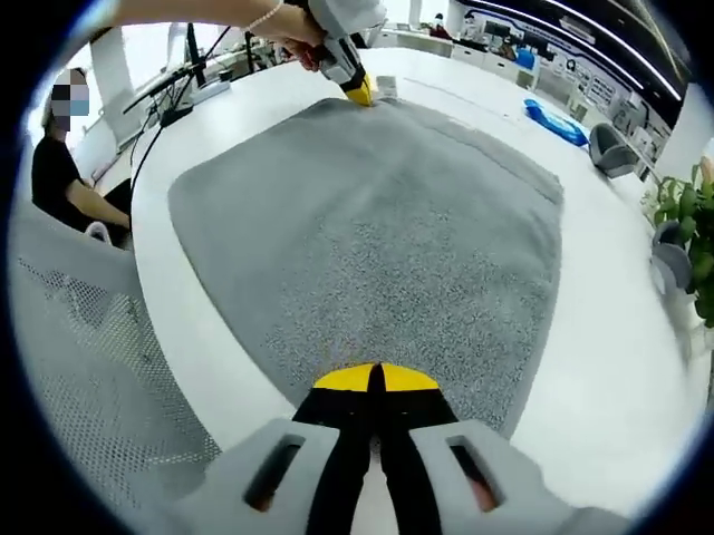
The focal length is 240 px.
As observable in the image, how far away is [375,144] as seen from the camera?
0.231 m

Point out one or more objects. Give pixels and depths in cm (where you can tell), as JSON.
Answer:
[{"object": "mesh chair", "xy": [100, 378]}, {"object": "person sits", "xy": [67, 178]}, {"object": "towel", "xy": [367, 223], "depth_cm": 17.2}]

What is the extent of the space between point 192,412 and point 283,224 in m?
0.154

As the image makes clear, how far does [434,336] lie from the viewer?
0.430ft

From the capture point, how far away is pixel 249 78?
46.2 centimetres

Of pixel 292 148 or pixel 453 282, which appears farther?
pixel 292 148

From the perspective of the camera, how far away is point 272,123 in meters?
0.269

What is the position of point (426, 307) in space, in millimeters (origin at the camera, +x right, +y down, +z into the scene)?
(36, 28, 140)

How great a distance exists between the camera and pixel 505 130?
29.8cm

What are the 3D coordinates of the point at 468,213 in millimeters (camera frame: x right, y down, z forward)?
(83, -40, 183)

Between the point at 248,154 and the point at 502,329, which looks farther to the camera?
the point at 248,154

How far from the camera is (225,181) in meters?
0.199

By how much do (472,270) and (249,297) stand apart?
0.153m

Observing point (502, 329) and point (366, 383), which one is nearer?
point (366, 383)

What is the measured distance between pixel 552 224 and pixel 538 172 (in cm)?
10.2

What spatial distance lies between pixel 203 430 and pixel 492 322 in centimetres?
20.1

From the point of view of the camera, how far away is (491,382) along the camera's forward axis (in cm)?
11.6

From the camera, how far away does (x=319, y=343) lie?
127 millimetres
